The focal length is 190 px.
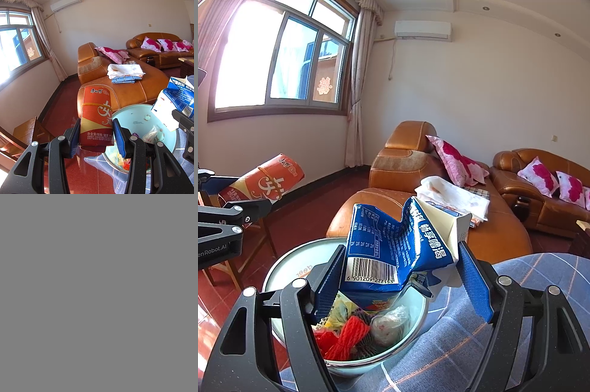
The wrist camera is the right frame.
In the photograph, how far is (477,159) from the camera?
2.389m

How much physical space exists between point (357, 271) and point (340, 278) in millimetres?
11

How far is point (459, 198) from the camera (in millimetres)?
1001

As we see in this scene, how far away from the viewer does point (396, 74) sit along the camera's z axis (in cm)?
230.0

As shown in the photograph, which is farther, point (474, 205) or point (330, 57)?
point (330, 57)

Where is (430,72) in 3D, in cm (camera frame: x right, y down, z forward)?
(50.0, -173.8, 216.7)

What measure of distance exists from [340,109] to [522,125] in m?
2.519

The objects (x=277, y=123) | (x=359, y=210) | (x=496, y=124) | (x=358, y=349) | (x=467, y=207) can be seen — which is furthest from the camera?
(x=496, y=124)

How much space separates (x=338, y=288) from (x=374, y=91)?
2860 millimetres

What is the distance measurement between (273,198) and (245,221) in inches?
1.85

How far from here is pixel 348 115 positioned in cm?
234.9

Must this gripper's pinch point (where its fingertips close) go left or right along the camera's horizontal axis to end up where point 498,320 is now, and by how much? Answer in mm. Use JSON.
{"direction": "right", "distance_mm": 32}

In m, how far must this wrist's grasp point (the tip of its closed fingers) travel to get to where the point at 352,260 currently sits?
0.038

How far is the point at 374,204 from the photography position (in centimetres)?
94.8

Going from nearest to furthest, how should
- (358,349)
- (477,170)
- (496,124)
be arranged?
(358,349) < (477,170) < (496,124)

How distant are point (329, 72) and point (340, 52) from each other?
37.0 centimetres

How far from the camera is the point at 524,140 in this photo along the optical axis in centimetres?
208.3

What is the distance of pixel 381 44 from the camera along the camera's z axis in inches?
85.21

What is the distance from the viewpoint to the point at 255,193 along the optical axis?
145mm

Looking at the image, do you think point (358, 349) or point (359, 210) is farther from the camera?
point (358, 349)

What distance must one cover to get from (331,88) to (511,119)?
2.490 m

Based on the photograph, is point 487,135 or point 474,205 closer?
point 474,205

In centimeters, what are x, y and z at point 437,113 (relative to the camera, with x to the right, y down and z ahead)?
(59.0, -115.0, 234.8)

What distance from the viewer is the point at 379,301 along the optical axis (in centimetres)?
10.1

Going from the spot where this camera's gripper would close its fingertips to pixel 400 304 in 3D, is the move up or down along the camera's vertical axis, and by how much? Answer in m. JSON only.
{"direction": "down", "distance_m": 0.151}

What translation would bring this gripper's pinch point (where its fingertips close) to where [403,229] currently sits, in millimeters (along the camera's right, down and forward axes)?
(2, -14, 5)

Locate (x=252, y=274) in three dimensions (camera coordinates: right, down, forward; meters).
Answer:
(-0.838, 0.455, 0.784)
